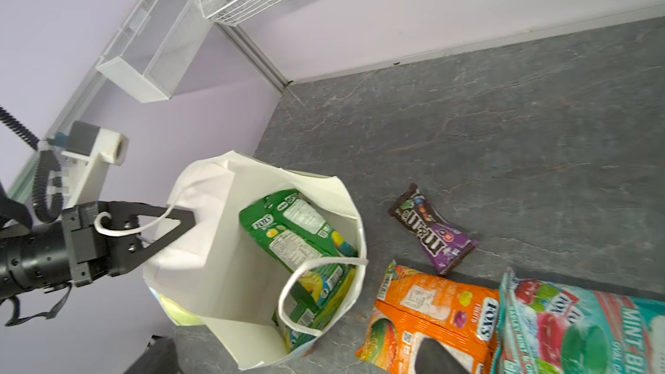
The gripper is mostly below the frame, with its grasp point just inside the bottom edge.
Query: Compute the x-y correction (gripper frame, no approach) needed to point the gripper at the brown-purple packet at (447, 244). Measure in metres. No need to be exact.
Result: Right: 0.20 metres, then down: 0.15 metres.
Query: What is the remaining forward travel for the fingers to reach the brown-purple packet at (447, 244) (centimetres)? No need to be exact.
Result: 26 centimetres.
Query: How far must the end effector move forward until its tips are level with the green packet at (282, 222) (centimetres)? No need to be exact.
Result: 22 centimetres.
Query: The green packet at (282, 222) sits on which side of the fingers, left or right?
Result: Left.
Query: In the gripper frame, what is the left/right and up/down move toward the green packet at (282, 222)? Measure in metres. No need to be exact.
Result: Left: 0.01 metres, then down: 0.10 metres.
